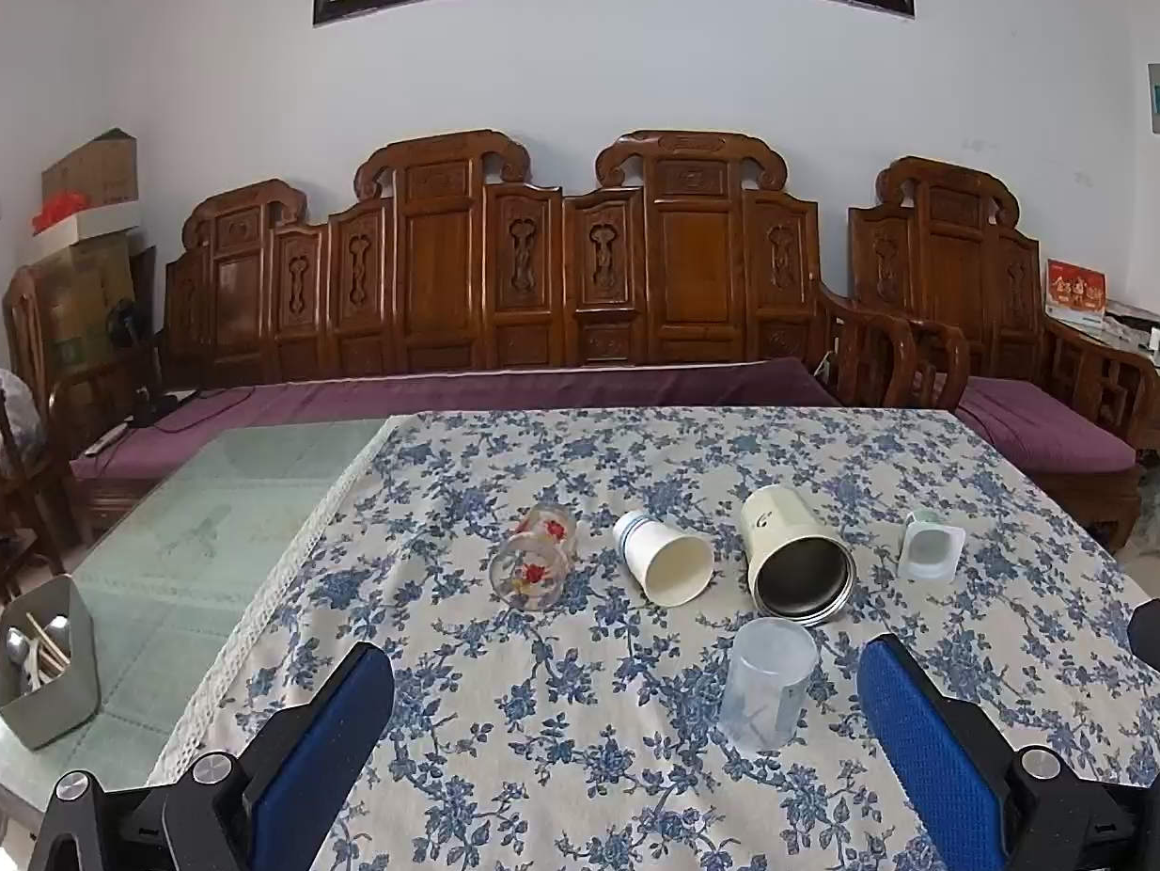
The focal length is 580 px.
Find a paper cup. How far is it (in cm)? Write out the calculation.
Location: (664, 558)
Edges: (617, 546), (709, 582)
Size in the image = √((709 - 617)² + (582 - 546)²) = 99 px
Real size ≈ 9.0 cm
Distance = focal length · real size / size in the image = 580 · 9.0 / 99 = 52.7 cm
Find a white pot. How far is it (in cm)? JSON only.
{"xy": [930, 550], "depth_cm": 51.6}
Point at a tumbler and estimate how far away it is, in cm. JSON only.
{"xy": [793, 558], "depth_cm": 48.9}
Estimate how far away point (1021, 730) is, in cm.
34.9
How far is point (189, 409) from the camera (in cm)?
134.2
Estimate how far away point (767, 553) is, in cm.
45.6
